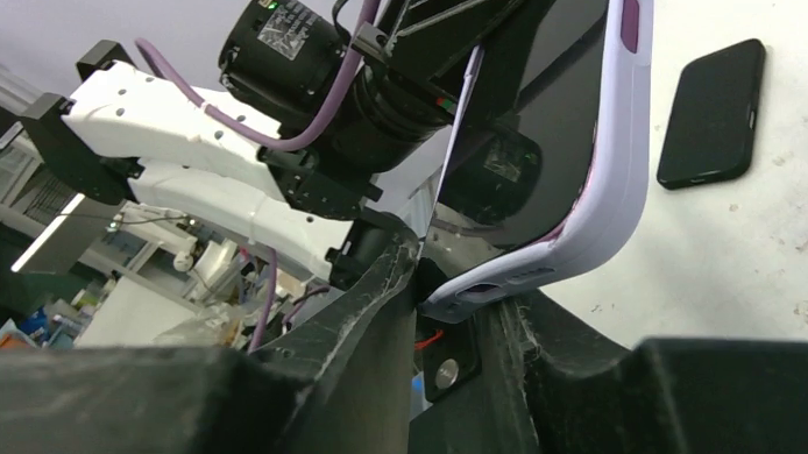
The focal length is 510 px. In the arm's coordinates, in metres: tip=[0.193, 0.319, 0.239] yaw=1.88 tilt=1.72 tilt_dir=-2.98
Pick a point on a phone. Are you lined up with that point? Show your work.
Phone: at (708, 146)
Going straight down, the gripper lands: below the image
Offset right in the image ≈ 0.073 m
Offset up in the image ≈ 0.244 m
Image right, in the arm's axes = (cos(yaw), sin(yaw)) = (cos(1.88), sin(1.88)) = (-0.304, 0.953)
Image up, in the arm's axes = (-sin(yaw), cos(yaw)) = (-0.953, -0.304)
Move = offset right · image right + offset up · image up = 0.073 · (-0.304, 0.953) + 0.244 · (-0.953, -0.304) = (-0.255, -0.005) m
Goal = tip + move = (0.193, 0.319) + (-0.255, -0.005) = (-0.062, 0.314) m
Distance to move = √((-0.255)² + (-0.005)²) = 0.255 m
Lined up (within 0.02 m)? 0.255 ≥ 0.02, so no
